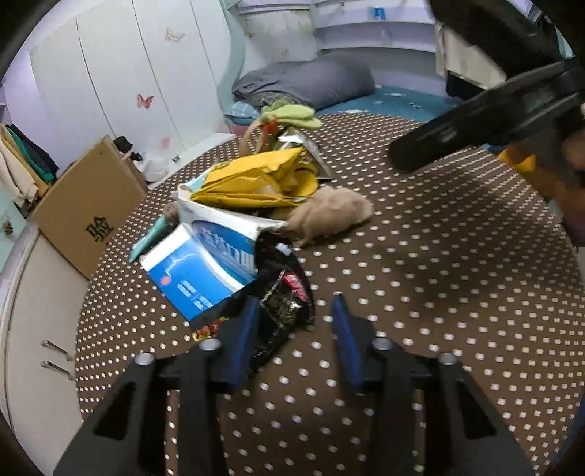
Of the two, the surface at (x=200, y=88) and the surface at (x=441, y=307), which is closest to the camera? -> the surface at (x=441, y=307)
Work out how far the surface at (x=252, y=109) is from the camera's viewpoint. I need it in centimeters. -> 130.1cm
Which is nearer to us in this shot, the surface at (x=131, y=108) or the surface at (x=230, y=300)? -> the surface at (x=230, y=300)
The surface at (x=162, y=76) — depth in centimeters? -> 97.2cm
Is the camera more than 40cm away from the surface at (x=225, y=205)? -> no
Estimate the real-world distance between the surface at (x=230, y=300) and the surface at (x=225, y=205). I need it in centimeters. -> 7.7cm
How distant is the surface at (x=200, y=88) from the surface at (x=162, y=76) in centimeters? -> 30.6cm
I need the actual distance from the surface at (x=131, y=108) to the surface at (x=441, y=307), not the on-screen one. I need it in centimeters. -> 167.2cm
